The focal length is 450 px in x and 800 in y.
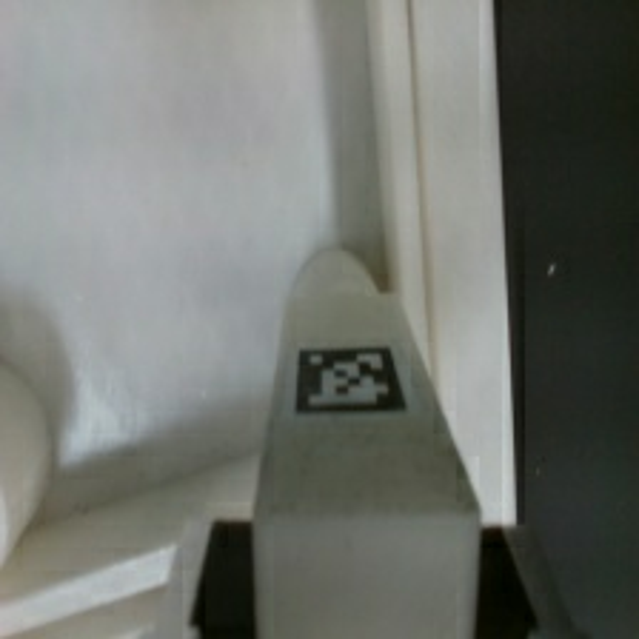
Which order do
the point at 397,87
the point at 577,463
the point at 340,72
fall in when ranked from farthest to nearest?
1. the point at 577,463
2. the point at 340,72
3. the point at 397,87

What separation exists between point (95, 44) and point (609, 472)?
193mm

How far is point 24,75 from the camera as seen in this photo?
13.2cm

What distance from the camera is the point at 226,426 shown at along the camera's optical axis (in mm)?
152

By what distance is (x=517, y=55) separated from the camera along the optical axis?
142 millimetres

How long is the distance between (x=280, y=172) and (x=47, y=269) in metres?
0.07

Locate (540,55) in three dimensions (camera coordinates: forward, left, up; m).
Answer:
(0.143, -0.068, 0.046)

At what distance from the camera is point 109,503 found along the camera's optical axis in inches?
6.06

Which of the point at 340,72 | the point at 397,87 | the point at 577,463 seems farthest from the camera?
the point at 577,463

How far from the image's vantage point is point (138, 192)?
0.14m

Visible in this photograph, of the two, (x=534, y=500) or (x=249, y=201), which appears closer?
(x=249, y=201)

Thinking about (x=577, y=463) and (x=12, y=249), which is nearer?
(x=12, y=249)

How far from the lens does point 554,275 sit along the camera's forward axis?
155mm

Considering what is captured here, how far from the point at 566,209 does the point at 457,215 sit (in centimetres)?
5.5

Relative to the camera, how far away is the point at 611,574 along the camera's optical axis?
177 millimetres

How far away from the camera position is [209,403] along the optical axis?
15.1 cm

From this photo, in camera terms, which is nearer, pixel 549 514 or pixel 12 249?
pixel 12 249

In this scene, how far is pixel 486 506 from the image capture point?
136 millimetres

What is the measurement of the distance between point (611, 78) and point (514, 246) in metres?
0.04

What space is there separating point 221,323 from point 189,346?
0.037 ft

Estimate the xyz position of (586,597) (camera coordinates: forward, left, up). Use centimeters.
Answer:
(17.8, -10.3, -6.3)

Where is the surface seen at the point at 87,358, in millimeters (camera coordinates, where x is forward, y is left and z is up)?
(146, 77, -8)

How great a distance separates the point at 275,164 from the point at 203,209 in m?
0.02
